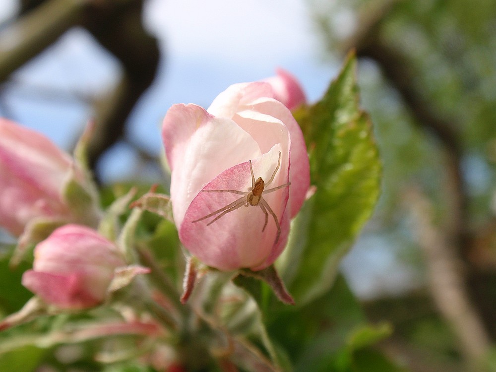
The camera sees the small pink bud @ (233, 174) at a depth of 6.5 cm.
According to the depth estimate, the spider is 6.7 cm from the camera.
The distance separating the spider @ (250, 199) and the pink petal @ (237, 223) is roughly 0.3 cm.
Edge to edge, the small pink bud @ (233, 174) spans 1.3 cm.
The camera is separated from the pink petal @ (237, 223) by 6.8 cm.
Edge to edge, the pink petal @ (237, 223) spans 1.3 cm.
